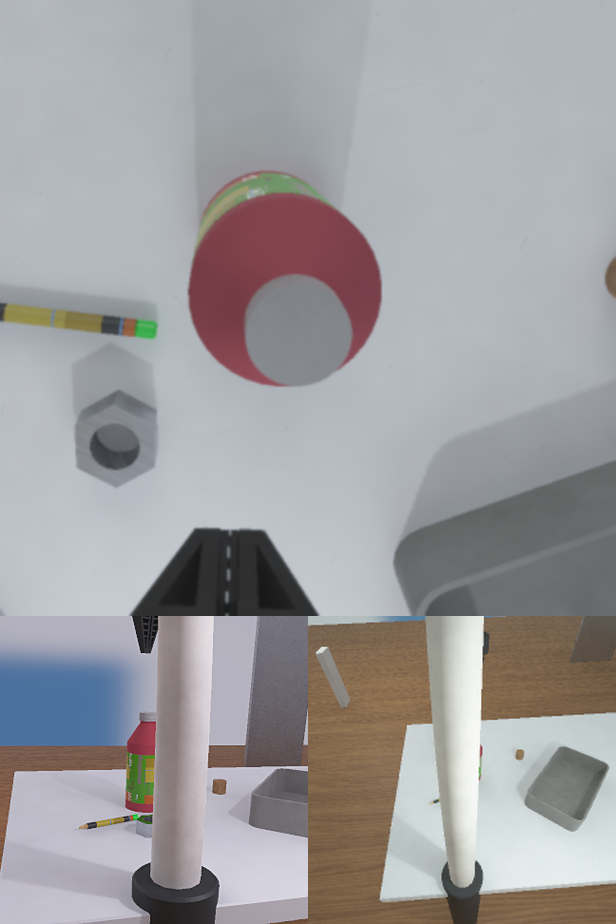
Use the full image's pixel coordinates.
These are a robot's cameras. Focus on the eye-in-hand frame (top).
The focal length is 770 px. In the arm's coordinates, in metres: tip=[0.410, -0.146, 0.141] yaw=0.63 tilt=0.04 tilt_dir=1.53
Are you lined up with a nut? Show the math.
Nut: at (109, 459)
Going straight down, the gripper lands at: (225, 338)
Gap right in the image: about -0.056 m
Gap up in the image: about -0.100 m
Image right, in the arm's axes = (cos(yaw), sin(yaw)) = (cos(0.63), sin(0.63)) = (0.808, 0.589)
Image up, in the arm's axes = (-sin(yaw), cos(yaw)) = (-0.589, 0.808)
Move = gap right * image right + gap up * image up = -0.056 * (0.808, 0.589) + (-0.100) * (-0.589, 0.808) = (0.014, -0.114) m
Target = tip + move = (0.410, -0.146) + (0.014, -0.114) = (0.424, -0.260) m
Distance to move = sqrt(0.014^2 + (-0.114)^2) = 0.115 m
Lined up (within 0.02 m)? 0.115 >= 0.02, so no
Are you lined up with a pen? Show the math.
Pen: at (56, 318)
Going straight down, the gripper lands at: (225, 338)
Gap right in the image: about -0.081 m
Gap up in the image: about -0.028 m (measured in the arm's xy plane; from this camera angle, the point appears above the landing spot)
Image right, in the arm's axes = (cos(yaw), sin(yaw)) = (cos(0.63), sin(0.63)) = (0.808, 0.589)
Image up, in the arm's axes = (-sin(yaw), cos(yaw)) = (-0.589, 0.808)
Move = gap right * image right + gap up * image up = -0.081 * (0.808, 0.589) + (-0.028) * (-0.589, 0.808) = (-0.049, -0.070) m
Target = tip + move = (0.410, -0.146) + (-0.049, -0.070) = (0.361, -0.216) m
Distance to move = sqrt((-0.049)^2 + (-0.070)^2) = 0.085 m
Lined up (within 0.02 m)? 0.085 >= 0.02, so no
